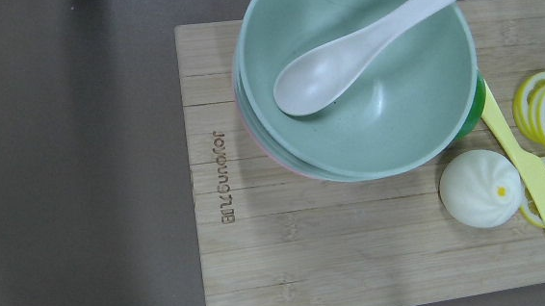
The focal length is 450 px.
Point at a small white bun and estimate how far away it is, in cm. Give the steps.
Location: (481, 189)
Edge pixels: (453, 217), (509, 161)
Apparent span = sqrt((509 - 453)**2 + (217 - 161)**2) = 79 px
Physical span ~ 5.9 cm
Distance from the camera = focal length * physical span / apparent span = 450 * 5.9 / 79 = 33.6 cm
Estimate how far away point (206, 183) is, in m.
0.337
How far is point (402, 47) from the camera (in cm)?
29.0
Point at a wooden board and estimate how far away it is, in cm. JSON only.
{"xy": [318, 267], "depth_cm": 34.3}
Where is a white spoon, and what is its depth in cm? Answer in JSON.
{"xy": [366, 46], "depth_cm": 27.4}
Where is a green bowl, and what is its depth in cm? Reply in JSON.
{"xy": [414, 104], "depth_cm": 28.3}
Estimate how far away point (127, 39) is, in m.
0.350
